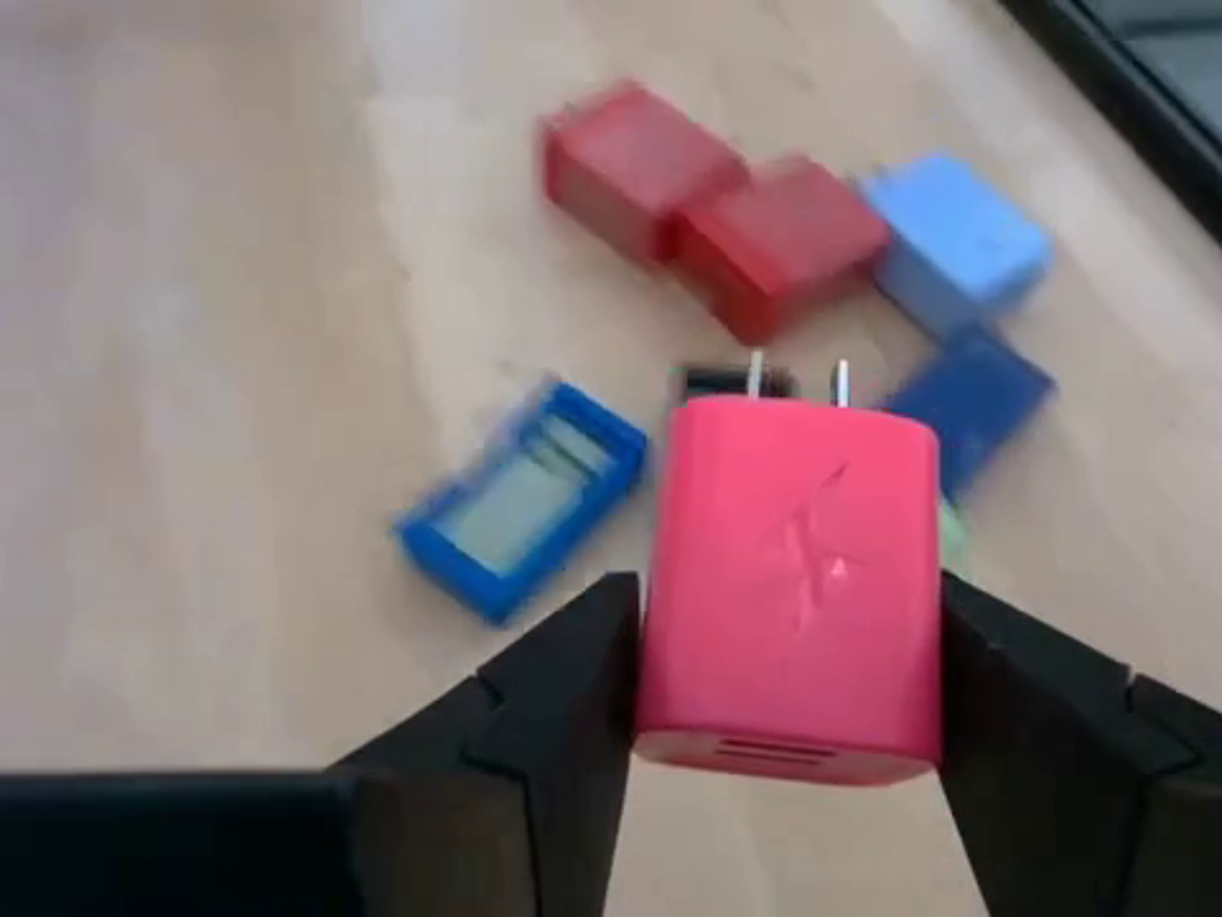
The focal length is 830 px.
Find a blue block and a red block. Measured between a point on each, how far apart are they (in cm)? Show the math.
Blue block: pixel (961, 266), depth ≈ 25.3 cm
Red block: pixel (632, 161), depth ≈ 26.2 cm
Gap in the image plane ≈ 10.8 cm
Depth gap = 26.2 - 25.3 = 0.9 cm
Total distance = sqrt(gap in the image plane^2 + depth gap^2) = sqrt(10.8^2 + 0.9^2) = 10.8 cm
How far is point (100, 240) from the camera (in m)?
0.25
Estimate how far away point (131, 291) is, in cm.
24.5
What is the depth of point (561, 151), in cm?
26.6
